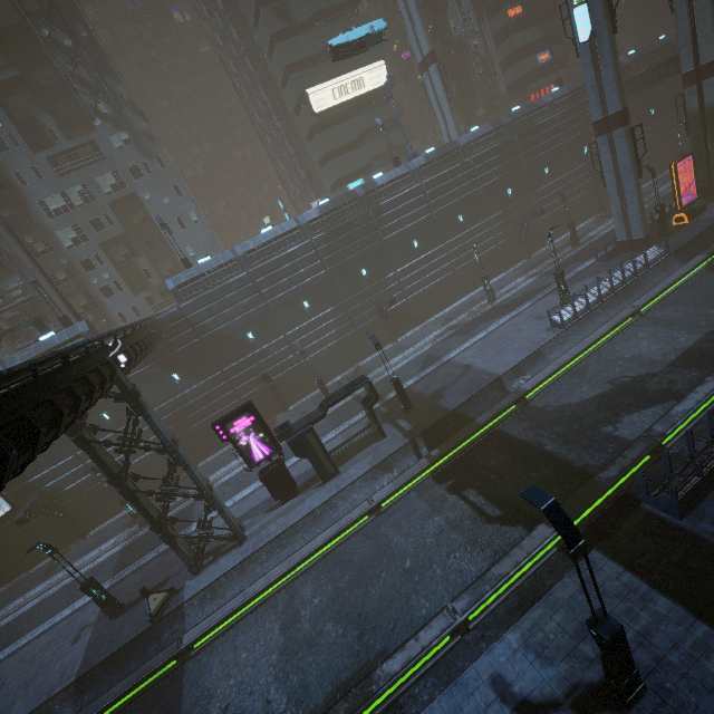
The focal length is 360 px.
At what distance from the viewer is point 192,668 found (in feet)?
48.5

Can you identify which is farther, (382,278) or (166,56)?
(166,56)

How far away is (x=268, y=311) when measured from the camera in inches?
1189

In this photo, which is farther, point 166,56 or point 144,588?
point 166,56

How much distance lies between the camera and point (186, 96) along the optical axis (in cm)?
5791

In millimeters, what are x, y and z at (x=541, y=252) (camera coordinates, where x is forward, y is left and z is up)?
(38625, -19976, 11286)

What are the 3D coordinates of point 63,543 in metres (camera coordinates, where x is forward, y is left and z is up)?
(27.70, 22.81, -14.50)

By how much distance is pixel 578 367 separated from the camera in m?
20.6

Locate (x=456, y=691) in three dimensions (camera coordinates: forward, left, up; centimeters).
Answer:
(945, -264, -884)

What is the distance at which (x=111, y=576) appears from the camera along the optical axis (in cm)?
2141

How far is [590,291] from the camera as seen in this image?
79.4ft

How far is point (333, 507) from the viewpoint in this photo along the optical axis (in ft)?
61.0

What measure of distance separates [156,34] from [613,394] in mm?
77408

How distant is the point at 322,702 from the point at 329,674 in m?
0.75

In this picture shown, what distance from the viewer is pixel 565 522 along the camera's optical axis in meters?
6.57

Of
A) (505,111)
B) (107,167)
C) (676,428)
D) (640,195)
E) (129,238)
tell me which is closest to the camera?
(676,428)

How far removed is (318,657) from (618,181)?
34.6 meters

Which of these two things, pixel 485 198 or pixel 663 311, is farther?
pixel 485 198

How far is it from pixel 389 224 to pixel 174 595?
30718mm

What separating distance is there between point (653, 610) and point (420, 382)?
1719 centimetres

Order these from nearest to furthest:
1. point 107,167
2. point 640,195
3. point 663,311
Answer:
point 663,311, point 640,195, point 107,167

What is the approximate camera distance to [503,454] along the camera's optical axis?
57.1ft

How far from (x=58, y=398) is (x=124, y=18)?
240 feet
